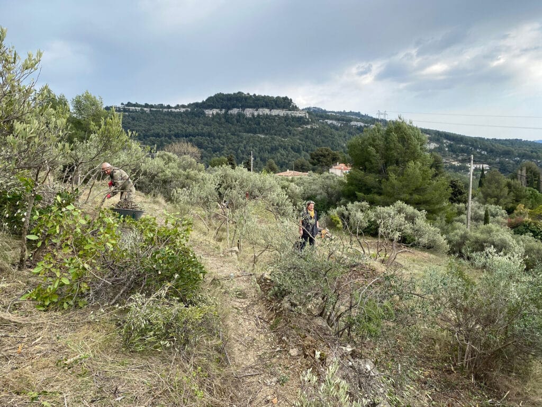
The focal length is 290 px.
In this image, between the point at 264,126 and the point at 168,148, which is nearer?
the point at 168,148

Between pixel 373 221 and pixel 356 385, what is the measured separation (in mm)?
11119

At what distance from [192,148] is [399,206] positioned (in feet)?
133

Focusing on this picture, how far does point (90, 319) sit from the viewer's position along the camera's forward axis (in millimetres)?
2605

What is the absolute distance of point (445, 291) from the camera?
337 centimetres

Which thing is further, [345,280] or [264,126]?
[264,126]

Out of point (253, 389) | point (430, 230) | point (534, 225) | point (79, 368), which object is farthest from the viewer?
point (534, 225)

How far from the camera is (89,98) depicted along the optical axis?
13.9 meters

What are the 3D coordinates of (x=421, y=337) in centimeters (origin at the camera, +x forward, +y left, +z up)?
(363, -187, -167)

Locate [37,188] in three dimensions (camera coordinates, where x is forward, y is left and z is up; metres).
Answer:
(3.15, 2.51, 0.16)

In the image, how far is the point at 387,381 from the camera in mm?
2621

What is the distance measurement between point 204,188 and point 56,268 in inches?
272

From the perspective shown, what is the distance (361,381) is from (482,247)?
10.7 metres

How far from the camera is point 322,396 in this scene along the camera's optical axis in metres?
1.86

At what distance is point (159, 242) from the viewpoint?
331cm

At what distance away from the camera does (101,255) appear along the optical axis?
10.1ft

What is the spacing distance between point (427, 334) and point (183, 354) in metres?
3.19

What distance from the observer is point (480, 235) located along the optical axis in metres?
11.1

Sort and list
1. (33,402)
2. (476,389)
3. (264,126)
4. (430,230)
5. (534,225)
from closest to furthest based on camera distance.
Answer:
(33,402)
(476,389)
(430,230)
(534,225)
(264,126)

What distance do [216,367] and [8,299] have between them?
1.98m

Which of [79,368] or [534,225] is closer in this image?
[79,368]

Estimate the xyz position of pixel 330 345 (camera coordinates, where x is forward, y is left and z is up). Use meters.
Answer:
(3.04, -0.62, -1.48)

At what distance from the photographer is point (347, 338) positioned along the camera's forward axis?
131 inches
